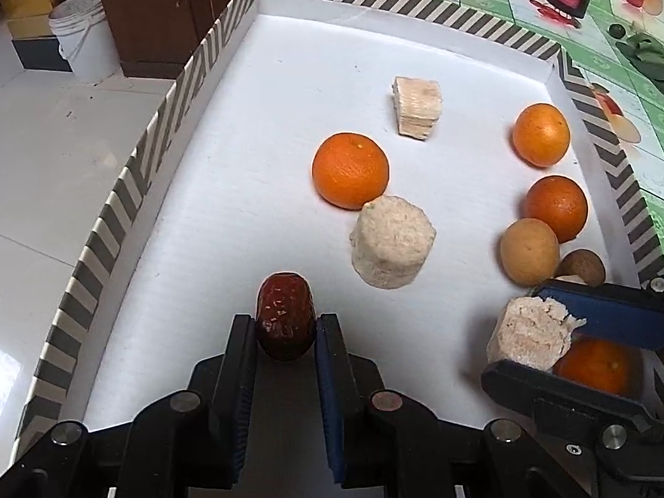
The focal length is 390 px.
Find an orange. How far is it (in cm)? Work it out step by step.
Pixel: (351, 164)
Opposite edges: (350, 132), (350, 209)
Apparent size = 209 - 132 = 77 px
Real size ≈ 2.9 cm
Distance = focal length * real size / apparent size = 390 * 2.9 / 77 = 14.7 cm
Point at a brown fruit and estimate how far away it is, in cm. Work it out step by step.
Pixel: (287, 326)
Opposite edges: (285, 272), (285, 360)
Apparent size = 360 - 272 = 88 px
Real size ≈ 2.8 cm
Distance = focal length * real size / apparent size = 390 * 2.8 / 88 = 12.4 cm
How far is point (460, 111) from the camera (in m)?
0.199
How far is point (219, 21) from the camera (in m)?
0.171
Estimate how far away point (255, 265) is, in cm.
14.2
